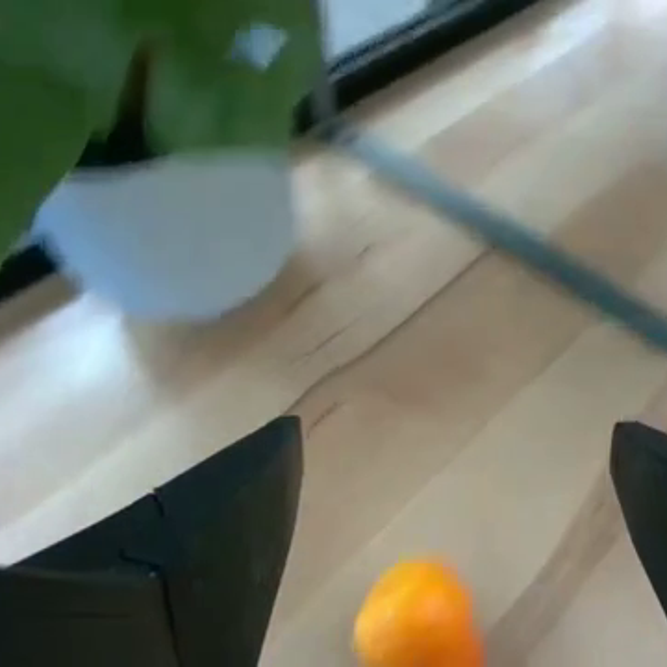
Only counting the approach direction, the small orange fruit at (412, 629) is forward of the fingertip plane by 2.0 centimetres.
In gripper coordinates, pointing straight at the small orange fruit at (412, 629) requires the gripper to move down.
